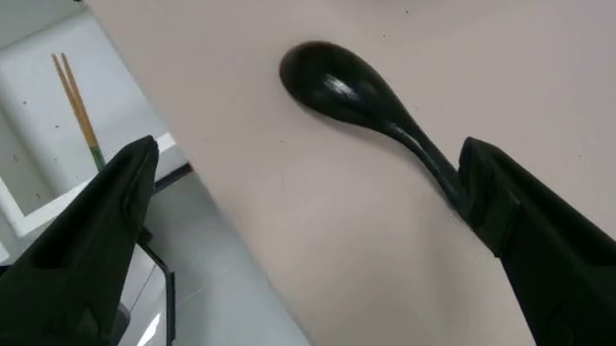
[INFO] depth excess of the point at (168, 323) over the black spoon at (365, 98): 49cm
